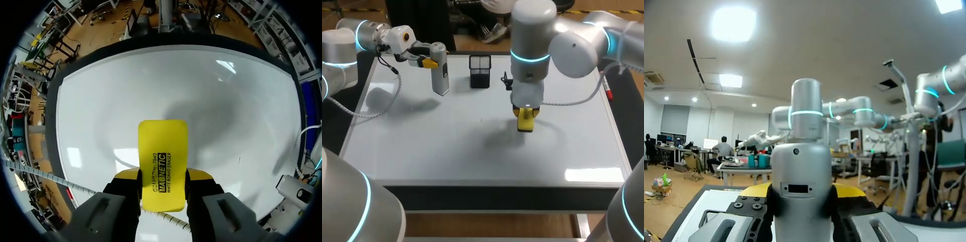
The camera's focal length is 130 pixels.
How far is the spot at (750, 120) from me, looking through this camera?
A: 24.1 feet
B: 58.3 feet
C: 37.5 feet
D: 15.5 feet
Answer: D
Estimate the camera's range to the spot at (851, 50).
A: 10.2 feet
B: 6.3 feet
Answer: B
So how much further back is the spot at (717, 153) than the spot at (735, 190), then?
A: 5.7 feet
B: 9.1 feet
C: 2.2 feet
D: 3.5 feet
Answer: B
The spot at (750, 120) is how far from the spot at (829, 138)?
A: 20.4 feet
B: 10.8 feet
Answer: B
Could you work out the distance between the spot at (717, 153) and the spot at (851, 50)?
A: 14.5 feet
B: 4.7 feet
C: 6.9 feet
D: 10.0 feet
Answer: A
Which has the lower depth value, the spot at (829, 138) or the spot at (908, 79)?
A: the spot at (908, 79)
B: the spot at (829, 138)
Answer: A
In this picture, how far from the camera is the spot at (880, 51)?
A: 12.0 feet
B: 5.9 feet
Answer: B
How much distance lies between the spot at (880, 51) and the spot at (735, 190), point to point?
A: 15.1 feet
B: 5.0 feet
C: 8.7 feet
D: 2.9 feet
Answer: C
